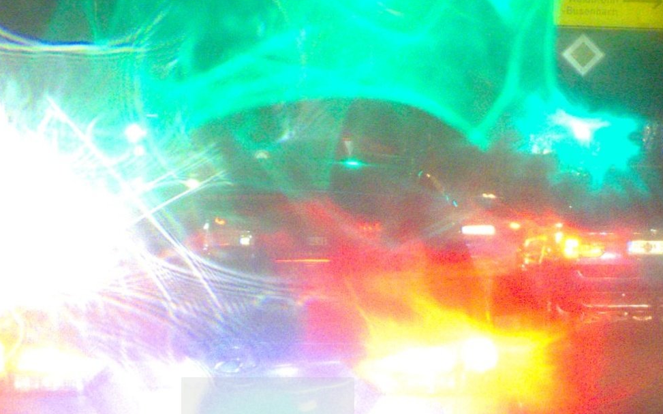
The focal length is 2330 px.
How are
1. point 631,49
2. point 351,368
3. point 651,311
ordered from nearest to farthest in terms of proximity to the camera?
1. point 351,368
2. point 651,311
3. point 631,49

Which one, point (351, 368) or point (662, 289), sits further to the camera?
point (662, 289)

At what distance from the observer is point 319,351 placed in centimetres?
616

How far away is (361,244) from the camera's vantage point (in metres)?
6.27

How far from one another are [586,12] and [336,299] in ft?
123

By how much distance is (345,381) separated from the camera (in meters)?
6.16

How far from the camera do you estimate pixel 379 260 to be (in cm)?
615

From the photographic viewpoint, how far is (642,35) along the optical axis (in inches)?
1704

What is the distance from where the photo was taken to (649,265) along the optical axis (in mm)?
21034

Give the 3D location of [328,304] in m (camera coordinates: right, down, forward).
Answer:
(-0.01, 0.25, 6.14)

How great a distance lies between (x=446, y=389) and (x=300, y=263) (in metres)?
0.52

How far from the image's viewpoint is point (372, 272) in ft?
20.3

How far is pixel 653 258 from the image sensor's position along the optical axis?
68.8ft

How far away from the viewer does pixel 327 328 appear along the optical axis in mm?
6157

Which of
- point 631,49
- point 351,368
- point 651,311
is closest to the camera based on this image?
point 351,368

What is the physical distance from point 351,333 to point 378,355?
95 millimetres

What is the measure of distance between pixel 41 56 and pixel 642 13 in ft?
89.3

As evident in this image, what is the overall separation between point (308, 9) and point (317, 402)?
1027 mm

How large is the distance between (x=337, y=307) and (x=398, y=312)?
0.17 m

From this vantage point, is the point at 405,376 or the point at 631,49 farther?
the point at 631,49

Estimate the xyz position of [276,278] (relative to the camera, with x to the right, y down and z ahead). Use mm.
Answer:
(-145, 186, 6166)

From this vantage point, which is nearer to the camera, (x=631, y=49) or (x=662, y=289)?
(x=662, y=289)

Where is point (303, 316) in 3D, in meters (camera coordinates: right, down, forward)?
(-0.07, 0.29, 6.17)
